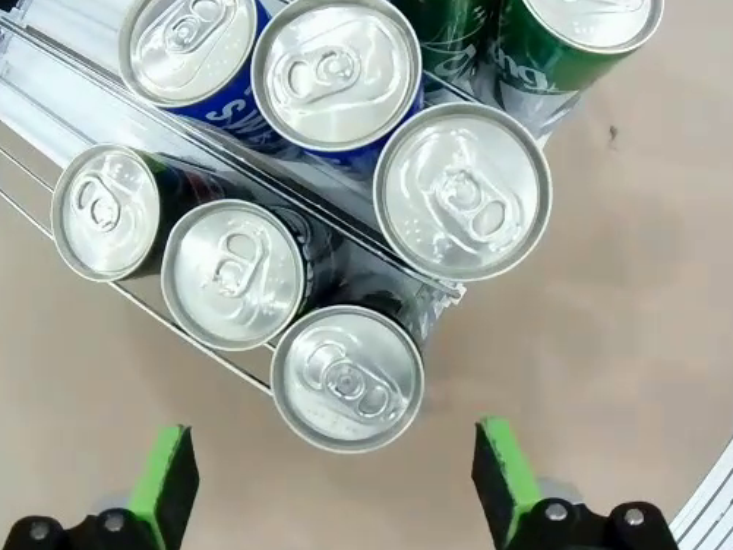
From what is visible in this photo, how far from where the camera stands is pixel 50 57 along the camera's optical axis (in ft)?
0.982

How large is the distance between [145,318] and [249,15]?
22.4 centimetres

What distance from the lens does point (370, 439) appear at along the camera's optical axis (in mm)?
175

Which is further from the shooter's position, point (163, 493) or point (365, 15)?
point (365, 15)

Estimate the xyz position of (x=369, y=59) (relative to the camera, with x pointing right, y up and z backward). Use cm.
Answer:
(0.1, 6.4, -14.7)

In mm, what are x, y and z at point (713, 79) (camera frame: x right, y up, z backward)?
(219, 120, -264)

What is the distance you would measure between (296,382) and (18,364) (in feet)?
0.935

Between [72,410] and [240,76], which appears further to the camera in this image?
[72,410]

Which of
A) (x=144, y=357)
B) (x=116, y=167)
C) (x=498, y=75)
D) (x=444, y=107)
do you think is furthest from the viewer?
(x=144, y=357)

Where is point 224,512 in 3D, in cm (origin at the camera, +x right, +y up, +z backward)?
(-9.4, -16.1, -32.2)

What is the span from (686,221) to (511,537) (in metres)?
0.254

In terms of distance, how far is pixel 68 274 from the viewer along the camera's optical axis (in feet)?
1.044

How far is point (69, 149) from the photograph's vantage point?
0.303 metres

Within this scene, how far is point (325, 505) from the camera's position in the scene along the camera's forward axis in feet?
1.030

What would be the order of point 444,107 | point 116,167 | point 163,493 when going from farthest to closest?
point 116,167 > point 444,107 > point 163,493

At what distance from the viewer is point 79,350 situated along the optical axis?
0.323 meters

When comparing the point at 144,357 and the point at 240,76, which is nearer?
the point at 240,76

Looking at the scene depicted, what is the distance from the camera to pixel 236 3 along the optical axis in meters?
0.151

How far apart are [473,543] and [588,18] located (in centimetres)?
30.2

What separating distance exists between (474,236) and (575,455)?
21.4 centimetres

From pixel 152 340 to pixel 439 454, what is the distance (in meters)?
0.192

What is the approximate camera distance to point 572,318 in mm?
287

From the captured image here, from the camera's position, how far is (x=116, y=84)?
0.296 metres
